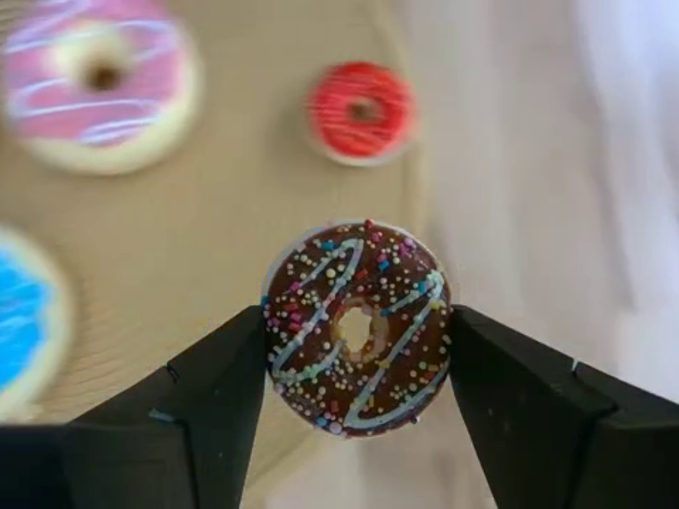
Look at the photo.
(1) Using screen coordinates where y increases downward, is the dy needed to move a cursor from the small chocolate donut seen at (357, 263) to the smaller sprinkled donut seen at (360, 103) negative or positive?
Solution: negative
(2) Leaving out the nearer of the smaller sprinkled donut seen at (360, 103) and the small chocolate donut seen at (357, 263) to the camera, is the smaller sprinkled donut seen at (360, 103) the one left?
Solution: yes
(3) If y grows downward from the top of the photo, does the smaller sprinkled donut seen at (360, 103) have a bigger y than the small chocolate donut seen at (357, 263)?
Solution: no
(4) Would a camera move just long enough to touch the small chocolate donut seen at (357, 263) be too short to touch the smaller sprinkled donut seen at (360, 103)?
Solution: yes
